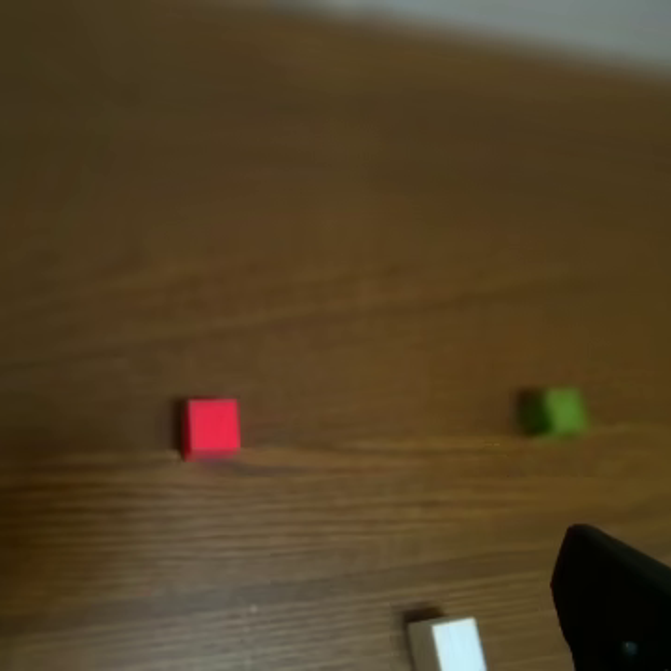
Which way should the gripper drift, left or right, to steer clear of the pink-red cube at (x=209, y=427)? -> right
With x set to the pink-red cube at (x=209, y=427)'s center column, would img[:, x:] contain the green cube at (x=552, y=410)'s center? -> yes
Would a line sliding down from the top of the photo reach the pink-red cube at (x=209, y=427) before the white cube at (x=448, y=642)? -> yes
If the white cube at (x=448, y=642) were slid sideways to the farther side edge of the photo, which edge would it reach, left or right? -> left
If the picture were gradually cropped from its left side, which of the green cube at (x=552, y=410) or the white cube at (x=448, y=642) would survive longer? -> the green cube
